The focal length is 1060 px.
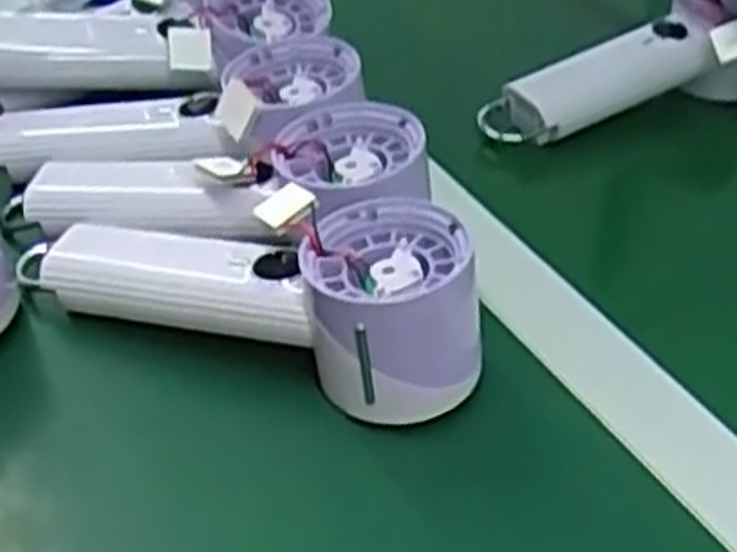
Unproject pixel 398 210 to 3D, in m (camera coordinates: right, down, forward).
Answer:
(0.011, -0.025, 0.401)

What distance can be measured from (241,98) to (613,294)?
0.336 meters

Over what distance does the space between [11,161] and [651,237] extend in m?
0.376

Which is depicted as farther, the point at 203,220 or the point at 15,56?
the point at 15,56

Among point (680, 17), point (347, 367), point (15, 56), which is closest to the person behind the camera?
point (347, 367)

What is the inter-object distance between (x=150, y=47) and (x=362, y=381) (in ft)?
0.746

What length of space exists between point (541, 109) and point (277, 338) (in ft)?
0.715

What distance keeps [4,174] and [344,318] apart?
217mm

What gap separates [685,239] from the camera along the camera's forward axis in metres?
0.660

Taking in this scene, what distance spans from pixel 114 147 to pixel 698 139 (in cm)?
33.4

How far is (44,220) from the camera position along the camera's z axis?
1.564 ft

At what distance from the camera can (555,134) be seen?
55.6 centimetres

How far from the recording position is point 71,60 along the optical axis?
1.696 feet

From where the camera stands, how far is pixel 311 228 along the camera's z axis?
394mm

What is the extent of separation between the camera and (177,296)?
0.417 m

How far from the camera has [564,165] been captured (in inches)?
22.79

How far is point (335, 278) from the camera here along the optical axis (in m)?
0.386

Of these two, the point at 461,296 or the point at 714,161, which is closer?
the point at 461,296

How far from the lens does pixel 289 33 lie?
0.522 m

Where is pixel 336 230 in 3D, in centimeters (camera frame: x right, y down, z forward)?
(-1.2, -1.7, 39.7)

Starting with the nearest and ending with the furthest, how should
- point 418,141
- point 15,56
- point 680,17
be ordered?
1. point 418,141
2. point 15,56
3. point 680,17

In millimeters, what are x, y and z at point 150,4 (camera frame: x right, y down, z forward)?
(-113, -142, 553)

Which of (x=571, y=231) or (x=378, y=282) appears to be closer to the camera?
(x=378, y=282)
